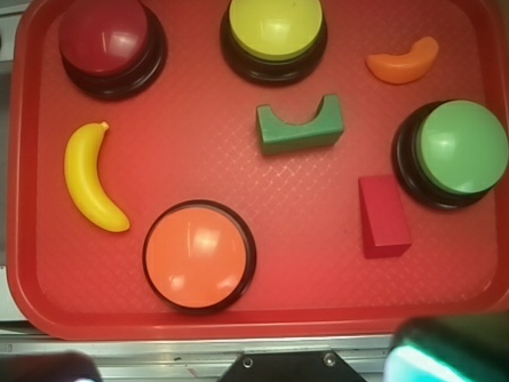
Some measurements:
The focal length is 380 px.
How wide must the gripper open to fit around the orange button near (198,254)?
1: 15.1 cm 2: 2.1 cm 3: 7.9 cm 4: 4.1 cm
3
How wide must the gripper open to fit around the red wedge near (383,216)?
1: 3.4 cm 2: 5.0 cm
1
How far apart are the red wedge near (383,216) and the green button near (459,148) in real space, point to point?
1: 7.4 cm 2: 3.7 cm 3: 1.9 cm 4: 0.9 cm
1
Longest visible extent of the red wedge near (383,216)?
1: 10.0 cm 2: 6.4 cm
2
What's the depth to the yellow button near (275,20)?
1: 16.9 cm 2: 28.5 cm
2
